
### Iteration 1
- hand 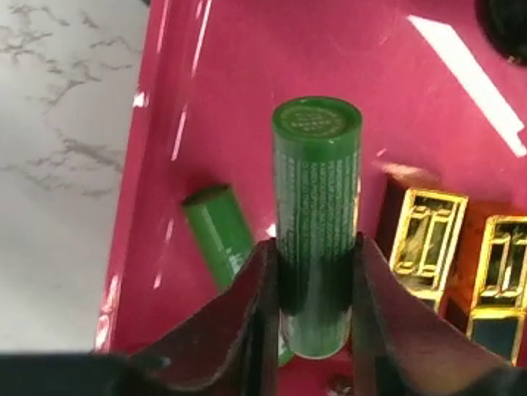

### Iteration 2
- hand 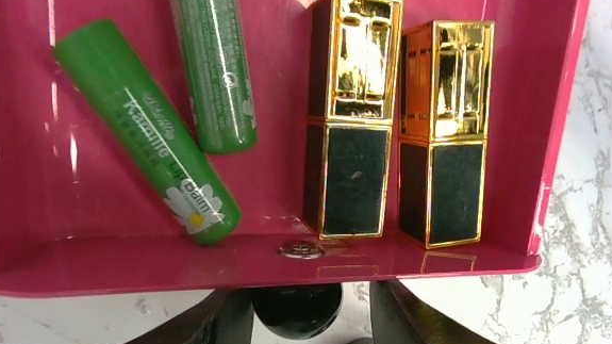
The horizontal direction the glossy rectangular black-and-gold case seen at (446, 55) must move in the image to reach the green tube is left.
